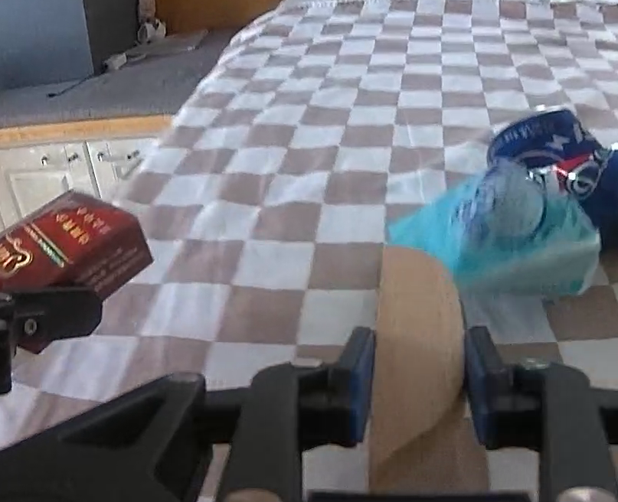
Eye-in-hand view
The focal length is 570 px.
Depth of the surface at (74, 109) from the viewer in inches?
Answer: Close to 47.7 inches.
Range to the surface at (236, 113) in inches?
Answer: It's about 18.9 inches away.
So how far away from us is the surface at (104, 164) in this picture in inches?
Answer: 49.9 inches, roughly.
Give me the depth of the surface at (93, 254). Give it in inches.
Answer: Looks like 8.1 inches.
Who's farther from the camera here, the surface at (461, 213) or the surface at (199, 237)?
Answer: The surface at (199, 237), by depth.
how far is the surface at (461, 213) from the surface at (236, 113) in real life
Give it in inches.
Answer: Looks like 11.8 inches.
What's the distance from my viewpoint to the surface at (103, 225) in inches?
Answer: Around 8.4 inches.
